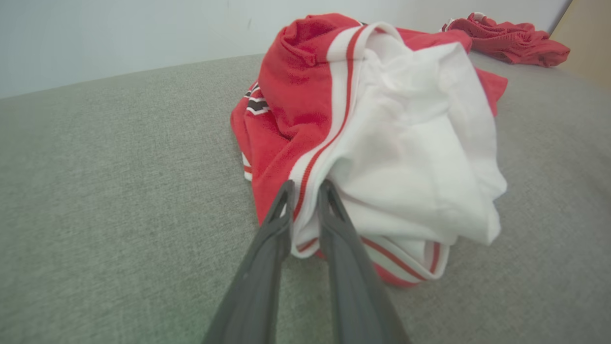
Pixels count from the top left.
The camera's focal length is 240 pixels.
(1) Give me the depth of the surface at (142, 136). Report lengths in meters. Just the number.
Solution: 0.174
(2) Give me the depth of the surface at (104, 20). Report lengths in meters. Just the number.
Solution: 0.365
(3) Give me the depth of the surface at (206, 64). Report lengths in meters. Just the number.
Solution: 0.286
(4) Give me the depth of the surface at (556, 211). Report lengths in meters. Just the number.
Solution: 0.161
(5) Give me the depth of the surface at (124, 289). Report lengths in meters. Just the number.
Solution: 0.104
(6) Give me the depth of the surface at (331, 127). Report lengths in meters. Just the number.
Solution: 0.120
